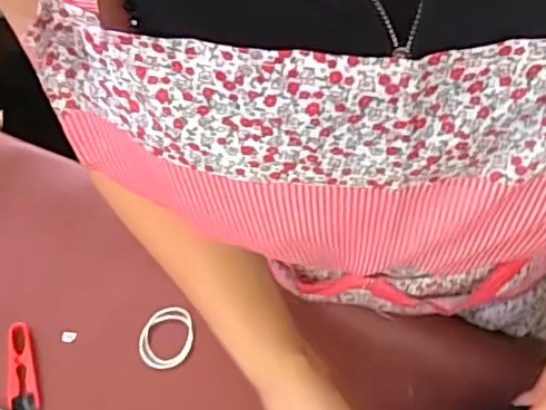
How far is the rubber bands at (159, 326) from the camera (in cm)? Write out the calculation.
Edges: (167, 307), (167, 371)
Real size ≈ 6.1 cm
Size in the image = 371 − 307 = 64 px
Focal length ≈ 650 px
Distance from the camera = focal length × real size ÷ size in the image = 650 × 6.1 ÷ 64 = 62.0 cm
